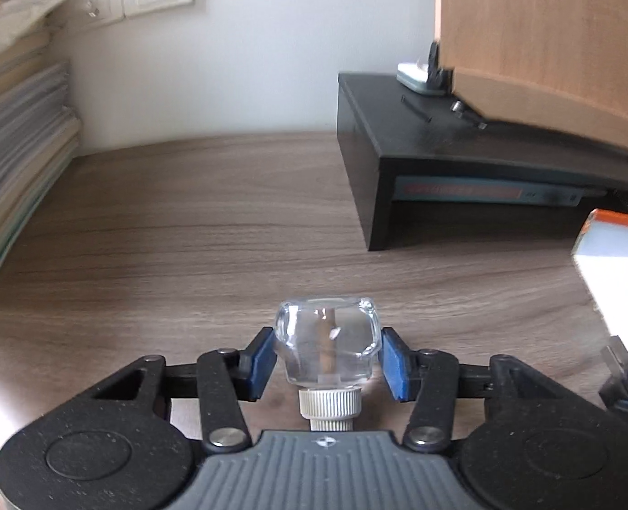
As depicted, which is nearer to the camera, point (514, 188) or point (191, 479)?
point (191, 479)

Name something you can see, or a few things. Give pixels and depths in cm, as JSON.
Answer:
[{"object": "desk", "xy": [194, 230], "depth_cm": 26.0}]

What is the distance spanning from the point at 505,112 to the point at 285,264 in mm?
216

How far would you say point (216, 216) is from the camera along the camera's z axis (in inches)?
10.71

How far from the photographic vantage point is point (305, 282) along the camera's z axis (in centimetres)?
22.3

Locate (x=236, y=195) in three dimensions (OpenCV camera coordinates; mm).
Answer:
(-69, -53, 293)

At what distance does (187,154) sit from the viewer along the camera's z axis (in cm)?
35.1

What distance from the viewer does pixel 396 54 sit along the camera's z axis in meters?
0.338

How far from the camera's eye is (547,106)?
225mm

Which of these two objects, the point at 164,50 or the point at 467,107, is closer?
the point at 467,107

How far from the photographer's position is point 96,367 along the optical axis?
0.171m

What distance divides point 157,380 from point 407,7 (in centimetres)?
40.8

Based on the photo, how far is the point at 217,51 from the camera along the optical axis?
0.321 m

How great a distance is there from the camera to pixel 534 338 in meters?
0.187

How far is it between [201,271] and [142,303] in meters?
0.048

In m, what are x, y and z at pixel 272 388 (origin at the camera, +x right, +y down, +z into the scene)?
(-0.022, 0.071, 0.170)

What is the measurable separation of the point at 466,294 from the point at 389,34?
30.0cm
